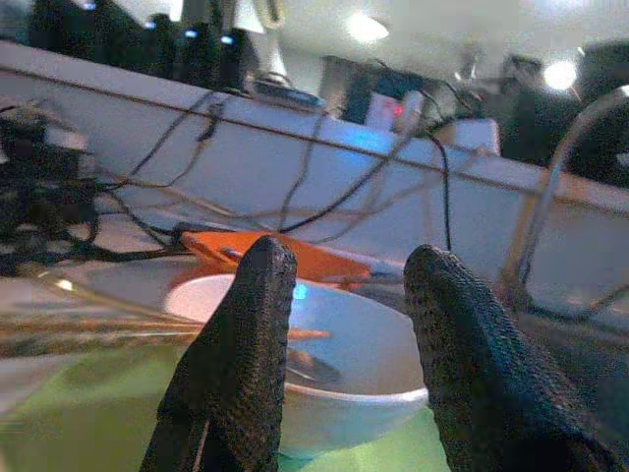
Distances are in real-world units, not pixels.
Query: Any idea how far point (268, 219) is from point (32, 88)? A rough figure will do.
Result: about 41 cm
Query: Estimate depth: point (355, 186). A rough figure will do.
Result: about 60 cm
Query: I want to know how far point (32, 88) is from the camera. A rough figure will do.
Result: about 60 cm
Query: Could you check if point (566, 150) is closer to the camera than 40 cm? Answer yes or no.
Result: no
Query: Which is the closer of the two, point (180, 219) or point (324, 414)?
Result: point (324, 414)
